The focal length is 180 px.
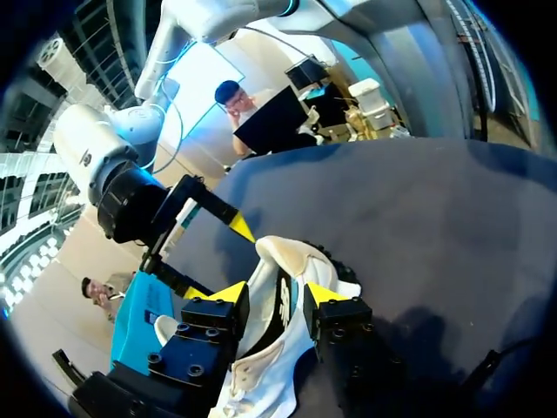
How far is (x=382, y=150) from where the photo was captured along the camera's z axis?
30.0 cm

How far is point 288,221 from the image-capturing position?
36.2cm

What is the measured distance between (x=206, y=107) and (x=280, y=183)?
152.0cm

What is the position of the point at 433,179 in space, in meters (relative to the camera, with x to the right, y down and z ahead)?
(0.225, -0.048, 0.190)

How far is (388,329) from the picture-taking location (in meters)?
0.134

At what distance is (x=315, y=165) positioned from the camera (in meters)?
0.425

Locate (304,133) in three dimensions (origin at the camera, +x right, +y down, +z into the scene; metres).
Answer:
(0.180, -0.528, 1.137)

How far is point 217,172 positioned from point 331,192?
195.9 centimetres

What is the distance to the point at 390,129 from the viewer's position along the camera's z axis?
147.6 centimetres

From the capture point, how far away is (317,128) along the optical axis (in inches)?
89.19

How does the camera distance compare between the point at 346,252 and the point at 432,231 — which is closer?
the point at 432,231

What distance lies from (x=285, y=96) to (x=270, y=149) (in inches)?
12.18

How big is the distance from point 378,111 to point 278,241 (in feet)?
6.260

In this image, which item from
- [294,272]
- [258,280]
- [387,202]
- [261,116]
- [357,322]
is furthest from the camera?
[261,116]

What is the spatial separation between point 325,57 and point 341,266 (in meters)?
3.035

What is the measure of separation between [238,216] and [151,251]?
0.117 meters

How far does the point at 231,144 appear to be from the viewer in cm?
199.1

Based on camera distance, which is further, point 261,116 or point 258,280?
point 261,116

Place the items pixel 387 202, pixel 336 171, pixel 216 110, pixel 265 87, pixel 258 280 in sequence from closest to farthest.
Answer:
1. pixel 258 280
2. pixel 387 202
3. pixel 336 171
4. pixel 216 110
5. pixel 265 87

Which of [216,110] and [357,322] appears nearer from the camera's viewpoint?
[357,322]

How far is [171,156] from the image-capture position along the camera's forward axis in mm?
1851

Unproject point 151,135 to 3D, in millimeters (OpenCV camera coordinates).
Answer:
(-224, -139, 252)

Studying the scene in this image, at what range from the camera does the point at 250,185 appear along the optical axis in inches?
24.54
